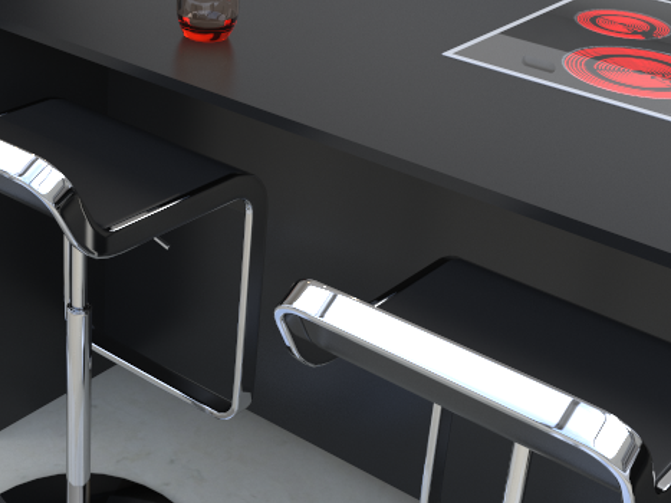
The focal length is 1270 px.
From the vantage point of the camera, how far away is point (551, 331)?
1488mm

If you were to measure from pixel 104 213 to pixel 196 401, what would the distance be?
52cm

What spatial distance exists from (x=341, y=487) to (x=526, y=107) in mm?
901

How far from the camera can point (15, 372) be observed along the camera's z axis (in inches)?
94.3

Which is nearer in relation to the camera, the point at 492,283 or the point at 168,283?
the point at 492,283

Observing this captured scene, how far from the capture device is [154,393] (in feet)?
8.47

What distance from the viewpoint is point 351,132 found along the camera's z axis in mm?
1657

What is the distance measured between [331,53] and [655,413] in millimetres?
803

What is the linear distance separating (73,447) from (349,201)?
59 centimetres

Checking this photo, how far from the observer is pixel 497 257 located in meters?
1.96

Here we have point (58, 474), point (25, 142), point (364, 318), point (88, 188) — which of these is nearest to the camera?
point (364, 318)

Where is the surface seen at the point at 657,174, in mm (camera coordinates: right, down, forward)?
(397, -97, 1623)

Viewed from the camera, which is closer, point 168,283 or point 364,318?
point 364,318

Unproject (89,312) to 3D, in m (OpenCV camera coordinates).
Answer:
(-0.37, 0.09, 1.91)

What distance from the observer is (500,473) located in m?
2.10

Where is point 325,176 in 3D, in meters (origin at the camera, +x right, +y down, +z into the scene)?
(-0.02, -0.12, 2.10)

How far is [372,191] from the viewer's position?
6.75 feet

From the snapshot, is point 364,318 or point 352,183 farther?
point 352,183

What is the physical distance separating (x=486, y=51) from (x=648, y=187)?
0.49m

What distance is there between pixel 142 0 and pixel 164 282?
59cm

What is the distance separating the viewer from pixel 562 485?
2.04m

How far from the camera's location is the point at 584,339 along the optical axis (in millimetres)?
1478

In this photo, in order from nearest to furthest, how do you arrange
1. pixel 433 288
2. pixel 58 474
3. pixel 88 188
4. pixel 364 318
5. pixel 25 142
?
pixel 364 318 < pixel 433 288 < pixel 88 188 < pixel 25 142 < pixel 58 474
